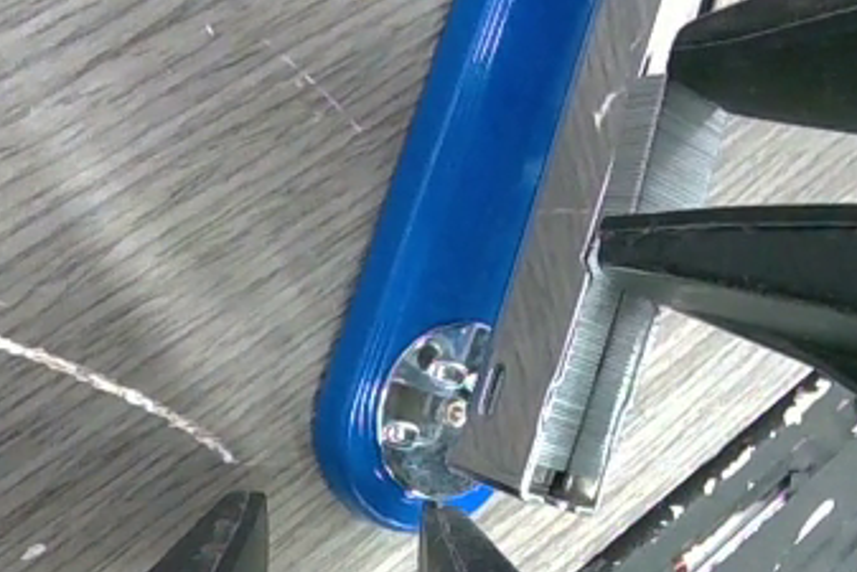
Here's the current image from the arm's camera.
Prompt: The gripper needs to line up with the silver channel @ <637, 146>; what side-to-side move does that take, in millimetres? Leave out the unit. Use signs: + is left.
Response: -39

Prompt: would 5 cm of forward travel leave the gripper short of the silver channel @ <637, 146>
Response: no

